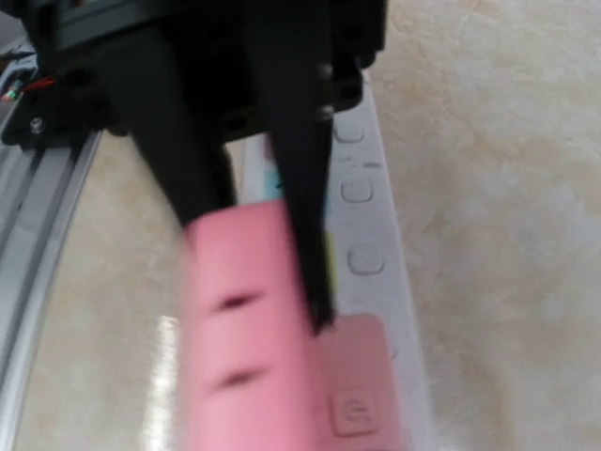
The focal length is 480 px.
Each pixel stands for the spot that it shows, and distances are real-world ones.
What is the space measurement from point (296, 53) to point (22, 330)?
0.226 meters

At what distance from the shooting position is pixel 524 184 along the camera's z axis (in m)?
0.279

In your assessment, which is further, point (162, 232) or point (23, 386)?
point (162, 232)

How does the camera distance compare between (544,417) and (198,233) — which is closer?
(198,233)

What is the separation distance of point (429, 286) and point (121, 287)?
0.166 meters

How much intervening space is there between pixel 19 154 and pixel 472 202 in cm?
31.2

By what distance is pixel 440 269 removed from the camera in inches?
9.82

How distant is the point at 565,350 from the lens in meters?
0.217

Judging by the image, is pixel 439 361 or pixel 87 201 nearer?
pixel 439 361

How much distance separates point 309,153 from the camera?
104 millimetres

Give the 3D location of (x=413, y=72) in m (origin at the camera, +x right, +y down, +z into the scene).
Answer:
(0.089, -0.115, 0.345)

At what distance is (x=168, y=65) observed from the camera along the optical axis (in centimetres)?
10.5

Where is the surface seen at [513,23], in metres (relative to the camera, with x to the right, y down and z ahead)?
(0.193, -0.180, 0.384)

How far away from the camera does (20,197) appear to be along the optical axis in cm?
29.6

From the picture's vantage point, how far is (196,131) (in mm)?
108

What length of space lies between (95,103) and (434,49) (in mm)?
308

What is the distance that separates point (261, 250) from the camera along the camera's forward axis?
0.081m

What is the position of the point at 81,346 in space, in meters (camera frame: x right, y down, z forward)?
(-0.113, 0.063, 0.235)

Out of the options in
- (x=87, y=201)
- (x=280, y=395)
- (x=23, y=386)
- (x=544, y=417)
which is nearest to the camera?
(x=280, y=395)

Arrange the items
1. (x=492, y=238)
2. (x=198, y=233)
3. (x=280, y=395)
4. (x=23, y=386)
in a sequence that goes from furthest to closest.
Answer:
(x=492, y=238)
(x=23, y=386)
(x=198, y=233)
(x=280, y=395)

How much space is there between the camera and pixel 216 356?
7.0cm

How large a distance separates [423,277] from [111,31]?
19.4 cm

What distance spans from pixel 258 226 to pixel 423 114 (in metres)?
0.264
